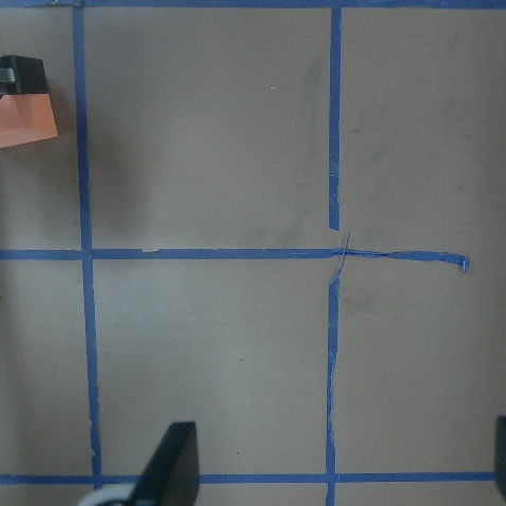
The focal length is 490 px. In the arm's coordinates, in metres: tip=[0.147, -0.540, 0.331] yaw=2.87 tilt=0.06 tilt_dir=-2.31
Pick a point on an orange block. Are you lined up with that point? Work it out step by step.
Orange block: pixel (13, 120)
Spot straight below the gripper: (313, 295)
Offset right in the image ≈ -0.249 m
Offset up in the image ≈ 0.163 m
Image right, in the arm's axes = (cos(yaw), sin(yaw)) = (cos(2.87), sin(2.87)) = (-0.963, 0.268)
Image up, in the arm's axes = (-sin(yaw), cos(yaw)) = (-0.268, -0.963)
Move = offset right × image right + offset up × image up = -0.249 × (-0.963, 0.268) + 0.163 × (-0.268, -0.963) = (0.196, -0.224) m
Target = tip + move = (0.147, -0.540) + (0.196, -0.224) = (0.343, -0.764) m
Distance to move = √(0.196² + (-0.224)²) = 0.298 m
Lined up (within 0.02 m)? 0.298 ≥ 0.02, so no
